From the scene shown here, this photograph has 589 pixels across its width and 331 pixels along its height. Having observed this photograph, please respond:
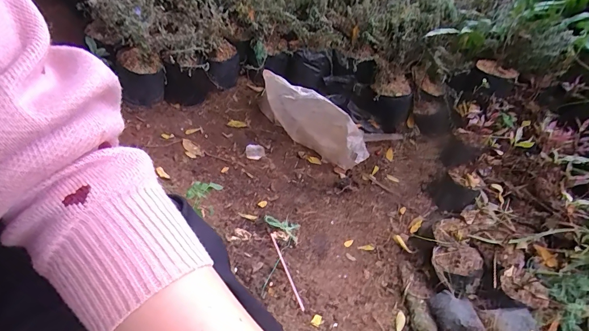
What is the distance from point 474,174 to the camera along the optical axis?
42.88 inches

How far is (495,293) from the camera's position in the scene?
84.4 cm

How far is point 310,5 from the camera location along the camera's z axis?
1.482 m

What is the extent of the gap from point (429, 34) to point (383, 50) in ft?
0.546

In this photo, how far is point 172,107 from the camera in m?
1.293

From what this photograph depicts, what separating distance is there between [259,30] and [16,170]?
128.3 centimetres

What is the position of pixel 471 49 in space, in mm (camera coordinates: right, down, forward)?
(649, -427, 1323)

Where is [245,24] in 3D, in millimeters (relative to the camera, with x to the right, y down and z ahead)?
(-183, -527, 1351)

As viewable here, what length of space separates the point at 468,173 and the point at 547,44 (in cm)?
51.9

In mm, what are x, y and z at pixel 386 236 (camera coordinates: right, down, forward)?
(280, 217, 1100)

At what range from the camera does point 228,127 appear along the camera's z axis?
133.0 centimetres

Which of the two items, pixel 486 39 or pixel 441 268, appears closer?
pixel 441 268

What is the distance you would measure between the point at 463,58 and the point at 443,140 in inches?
13.34

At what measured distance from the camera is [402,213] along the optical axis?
45.69 inches

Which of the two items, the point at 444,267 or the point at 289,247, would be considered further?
the point at 289,247

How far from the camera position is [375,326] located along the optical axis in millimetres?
835

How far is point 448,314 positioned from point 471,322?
0.048m

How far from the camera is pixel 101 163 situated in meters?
0.220

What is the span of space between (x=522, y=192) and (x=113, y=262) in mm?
1171

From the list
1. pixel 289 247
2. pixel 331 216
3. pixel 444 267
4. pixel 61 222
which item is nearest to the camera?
pixel 61 222

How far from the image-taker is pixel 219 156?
1.219 metres

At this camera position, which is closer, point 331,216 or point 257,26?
point 331,216

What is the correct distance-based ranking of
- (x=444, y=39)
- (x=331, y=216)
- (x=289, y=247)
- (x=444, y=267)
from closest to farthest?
(x=444, y=267) < (x=289, y=247) < (x=331, y=216) < (x=444, y=39)
